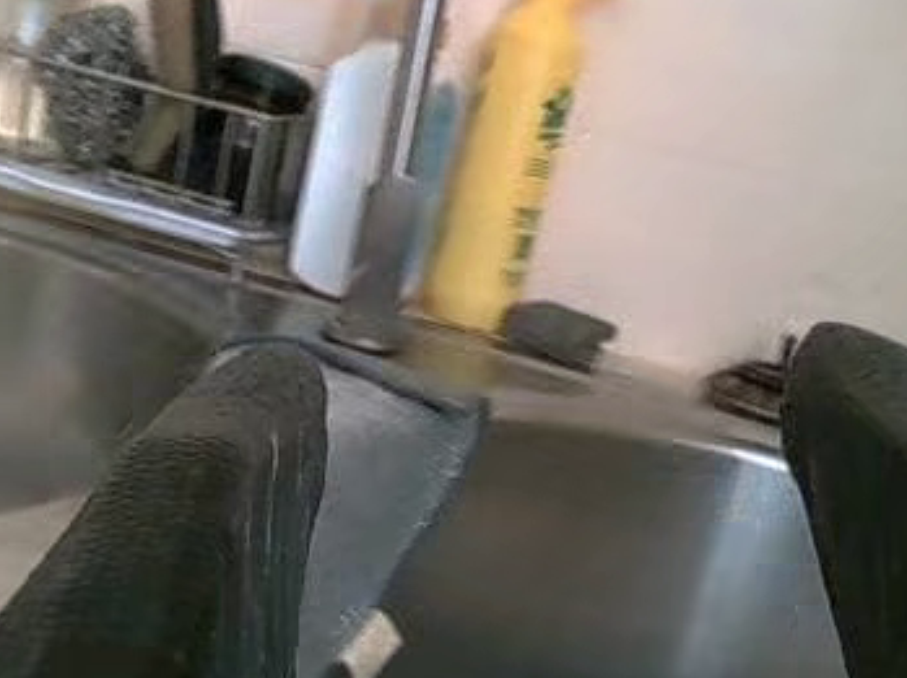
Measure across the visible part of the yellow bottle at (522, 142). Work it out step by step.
True span ≈ 4.9 cm
Opposite edges: (470, 123), (555, 154)
Span in the image = √((555 - 470)² + (154 - 123)²) = 90 px
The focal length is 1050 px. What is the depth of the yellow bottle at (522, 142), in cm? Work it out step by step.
Depth = focal length × true span / span in the image = 1050 × 4.9 / 90 = 57.2 cm
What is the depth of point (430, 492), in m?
0.42
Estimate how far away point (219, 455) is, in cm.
7.4
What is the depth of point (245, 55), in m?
0.56
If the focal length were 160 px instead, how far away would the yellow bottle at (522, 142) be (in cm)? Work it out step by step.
Depth = focal length × true span / span in the image = 160 × 4.9 / 90 = 8.7 cm
